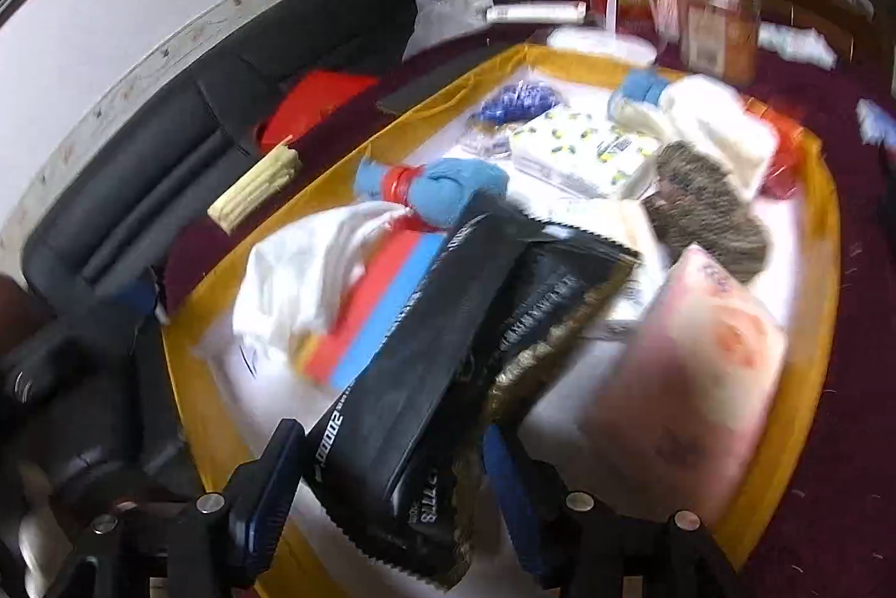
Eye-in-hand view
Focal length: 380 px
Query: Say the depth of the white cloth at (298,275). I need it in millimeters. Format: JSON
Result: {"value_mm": 156}
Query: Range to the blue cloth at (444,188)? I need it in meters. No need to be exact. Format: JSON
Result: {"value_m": 0.16}
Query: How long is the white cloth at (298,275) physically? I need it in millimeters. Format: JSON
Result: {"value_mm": 78}
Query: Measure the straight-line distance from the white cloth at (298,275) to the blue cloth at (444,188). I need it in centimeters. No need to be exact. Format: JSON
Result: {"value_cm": 7}
